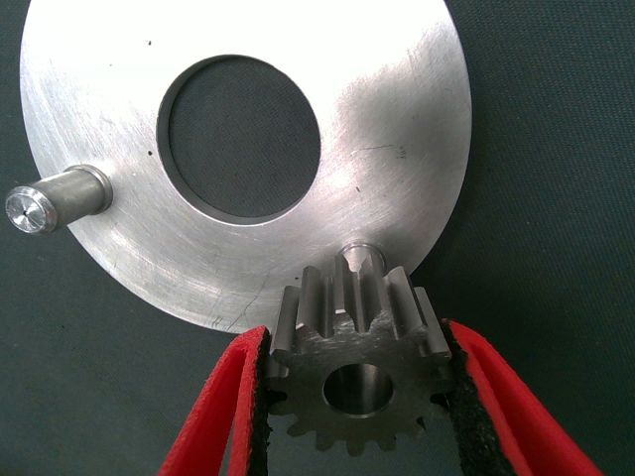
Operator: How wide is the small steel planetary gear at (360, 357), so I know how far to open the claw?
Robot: about 1.5 inches
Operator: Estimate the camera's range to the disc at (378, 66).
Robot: about 3.9 inches
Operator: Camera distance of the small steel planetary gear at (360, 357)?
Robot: about 3.0 inches
